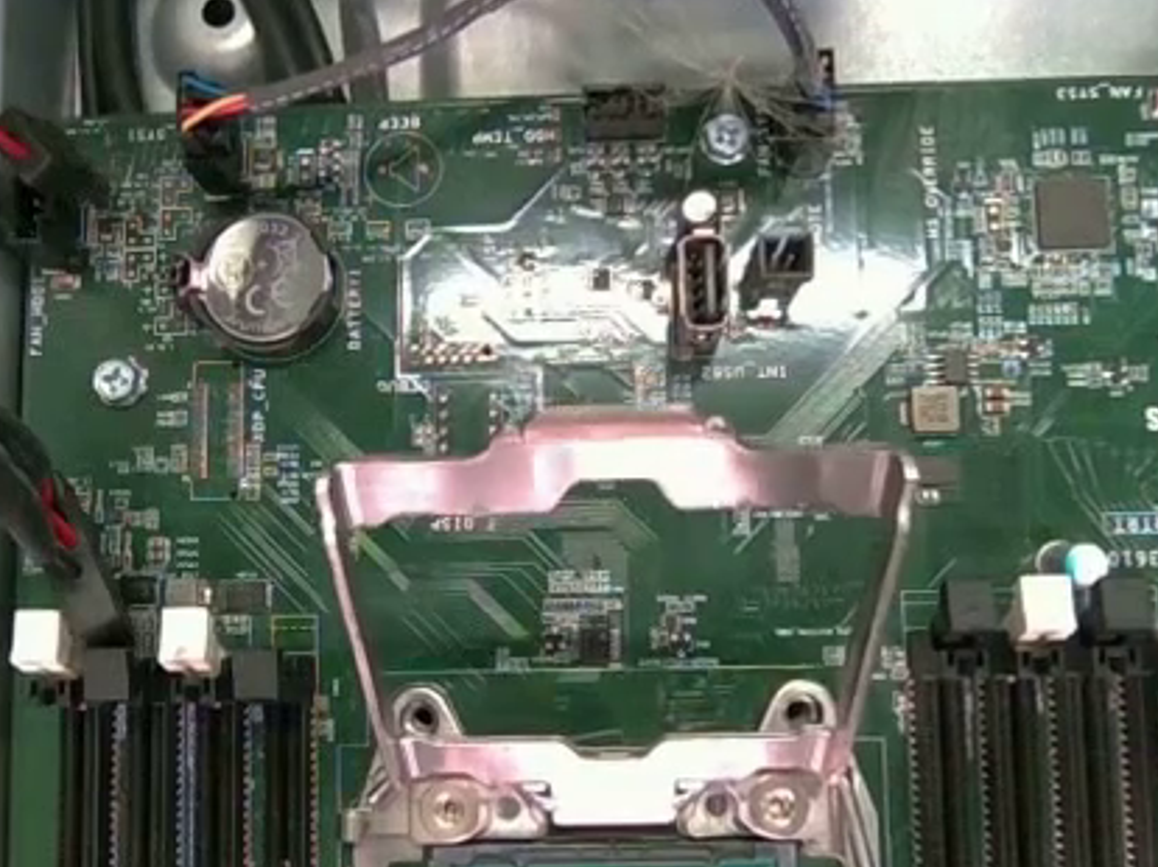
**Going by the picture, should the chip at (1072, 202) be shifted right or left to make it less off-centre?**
left

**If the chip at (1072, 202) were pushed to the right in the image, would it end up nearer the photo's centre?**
no

